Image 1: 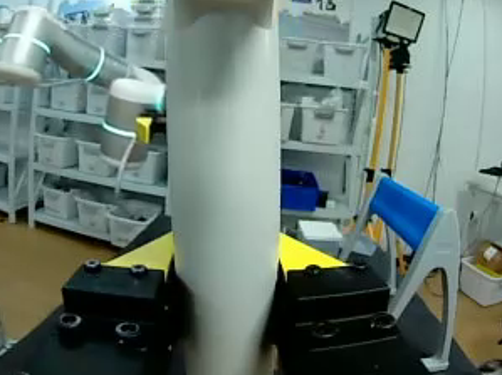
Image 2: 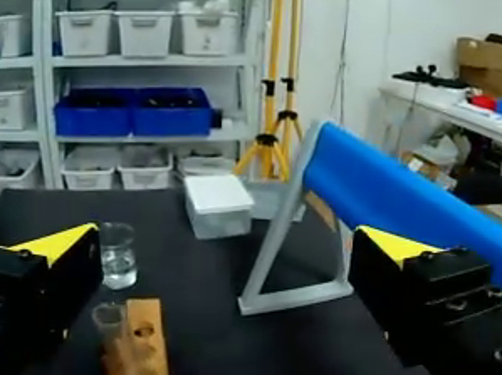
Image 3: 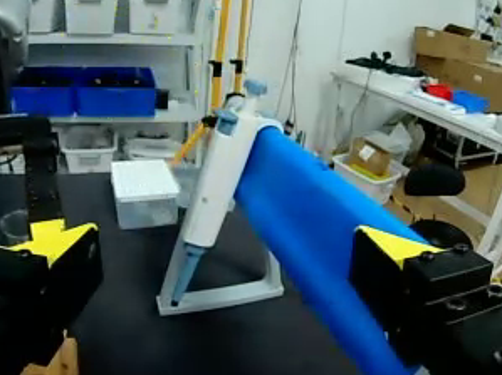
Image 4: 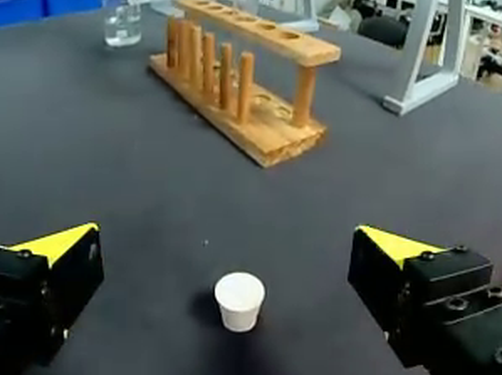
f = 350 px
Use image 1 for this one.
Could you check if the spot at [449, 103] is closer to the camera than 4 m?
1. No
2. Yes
2.
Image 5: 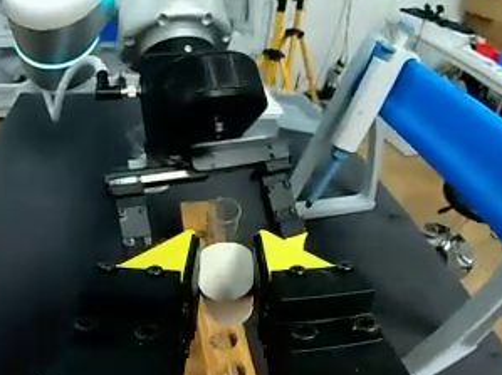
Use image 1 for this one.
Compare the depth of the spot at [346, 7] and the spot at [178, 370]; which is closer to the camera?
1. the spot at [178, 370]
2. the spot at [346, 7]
1.
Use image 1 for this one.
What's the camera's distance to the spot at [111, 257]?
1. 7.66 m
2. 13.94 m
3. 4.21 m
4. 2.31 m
4.
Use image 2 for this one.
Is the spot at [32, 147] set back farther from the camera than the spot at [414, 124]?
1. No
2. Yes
1.
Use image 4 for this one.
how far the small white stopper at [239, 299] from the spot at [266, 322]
0.03 m
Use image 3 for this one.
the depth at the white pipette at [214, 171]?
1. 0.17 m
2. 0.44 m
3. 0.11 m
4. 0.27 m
4.
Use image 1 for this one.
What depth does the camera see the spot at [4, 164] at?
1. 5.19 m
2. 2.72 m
2.
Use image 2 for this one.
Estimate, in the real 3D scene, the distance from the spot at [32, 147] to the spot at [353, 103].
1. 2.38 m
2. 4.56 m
1.
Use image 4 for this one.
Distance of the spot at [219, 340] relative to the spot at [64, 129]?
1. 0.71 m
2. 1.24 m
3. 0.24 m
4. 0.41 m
3.
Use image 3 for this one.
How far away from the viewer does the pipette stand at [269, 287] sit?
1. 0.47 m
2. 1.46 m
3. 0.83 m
1.
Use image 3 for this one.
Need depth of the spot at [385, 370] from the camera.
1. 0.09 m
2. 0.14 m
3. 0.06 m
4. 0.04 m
2.
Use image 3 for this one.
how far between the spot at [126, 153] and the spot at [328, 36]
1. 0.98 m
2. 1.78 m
2.
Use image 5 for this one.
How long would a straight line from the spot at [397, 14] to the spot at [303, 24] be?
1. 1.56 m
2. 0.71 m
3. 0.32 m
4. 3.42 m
2.
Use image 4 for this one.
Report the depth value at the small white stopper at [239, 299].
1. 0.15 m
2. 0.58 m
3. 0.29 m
1.
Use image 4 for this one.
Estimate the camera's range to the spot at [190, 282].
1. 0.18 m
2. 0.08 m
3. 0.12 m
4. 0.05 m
1.
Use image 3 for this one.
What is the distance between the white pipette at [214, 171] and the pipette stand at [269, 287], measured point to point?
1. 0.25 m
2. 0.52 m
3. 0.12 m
1.
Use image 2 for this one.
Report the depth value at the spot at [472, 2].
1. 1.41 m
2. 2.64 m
2.
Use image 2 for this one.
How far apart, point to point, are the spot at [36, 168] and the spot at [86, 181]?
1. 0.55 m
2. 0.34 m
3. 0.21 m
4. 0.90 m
2.
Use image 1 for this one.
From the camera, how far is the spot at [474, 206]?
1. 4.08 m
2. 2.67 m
2.
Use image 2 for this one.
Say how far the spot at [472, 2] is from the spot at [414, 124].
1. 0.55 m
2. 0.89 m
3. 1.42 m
3.
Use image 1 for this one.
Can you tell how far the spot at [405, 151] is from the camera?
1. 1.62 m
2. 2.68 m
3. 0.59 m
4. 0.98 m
2.
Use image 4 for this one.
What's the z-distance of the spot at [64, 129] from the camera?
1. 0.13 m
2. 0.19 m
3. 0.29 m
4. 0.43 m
3.
